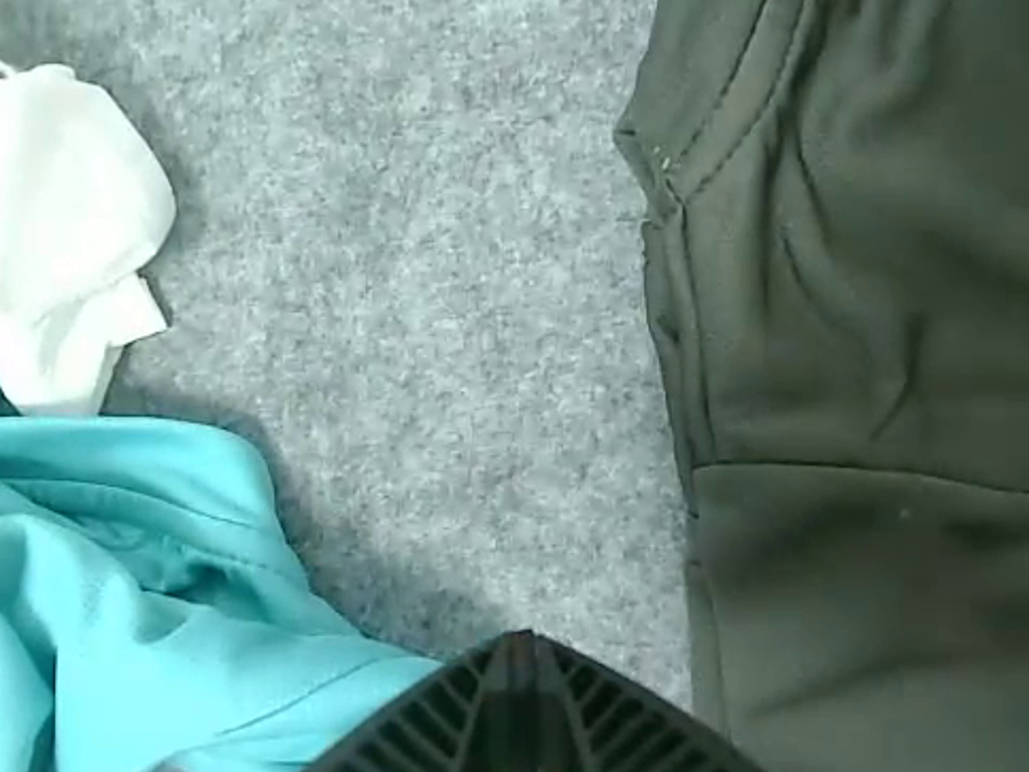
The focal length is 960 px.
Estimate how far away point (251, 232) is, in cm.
20.5
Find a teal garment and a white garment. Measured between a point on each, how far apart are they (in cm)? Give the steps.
Teal garment: at (66, 600), depth ≈ 17.2 cm
White garment: at (35, 220), depth ≈ 18.6 cm
Gap across the image ≈ 7.3 cm
Depth gap = 18.6 - 17.2 = 1.4 cm
Distance = √(gap across the image² + depth gap²) = √(7.3² + 1.4²) = 7.4 cm
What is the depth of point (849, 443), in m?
0.190
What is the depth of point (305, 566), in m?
0.205
